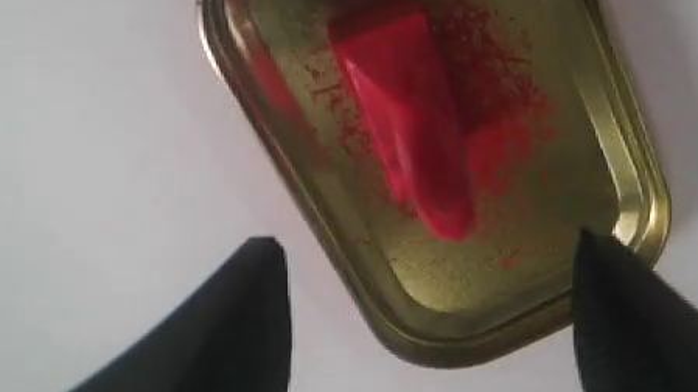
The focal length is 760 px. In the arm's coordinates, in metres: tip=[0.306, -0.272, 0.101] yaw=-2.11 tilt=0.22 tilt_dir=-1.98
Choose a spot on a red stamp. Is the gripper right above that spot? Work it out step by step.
Red stamp: pixel (403, 119)
Where the gripper would land: (378, 163)
Offset right in the image ~ 0.003 m
Offset up in the image ~ 0.016 m
Image right, in the arm's axes = (cos(yaw), sin(yaw)) = (cos(-2.11), sin(-2.11)) = (-0.513, -0.858)
Image up, in the arm's axes = (-sin(yaw), cos(yaw)) = (0.858, -0.513)
Move = offset right * image right + offset up * image up = 0.003 * (-0.513, -0.858) + 0.016 * (0.858, -0.513) = (0.012, -0.011) m
Target = tip + move = (0.306, -0.272) + (0.012, -0.011) = (0.318, -0.283) m
Distance to move = sqrt(0.012**2 + (-0.011)**2) = 0.016 m
Lined up (within 0.02 m)? 0.016 < 0.02, so yes
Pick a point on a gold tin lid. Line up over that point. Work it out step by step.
Gold tin lid: pixel (577, 44)
Where the gripper would land: (378, 163)
Offset right in the image ~ 0.053 m
Offset up in the image ~ 0.019 m
Image right, in the arm's axes = (cos(yaw), sin(yaw)) = (cos(-2.11), sin(-2.11)) = (-0.513, -0.858)
Image up, in the arm's axes = (-sin(yaw), cos(yaw)) = (0.858, -0.513)
Move = offset right * image right + offset up * image up = 0.053 * (-0.513, -0.858) + 0.019 * (0.858, -0.513) = (-0.011, -0.055) m
Target = tip + move = (0.306, -0.272) + (-0.011, -0.055) = (0.295, -0.327) m
Distance to move = sqrt((-0.011)**2 + (-0.055)**2) = 0.056 m
Lined up before the move (within 0.02 m)? 0.056 >= 0.02, so no
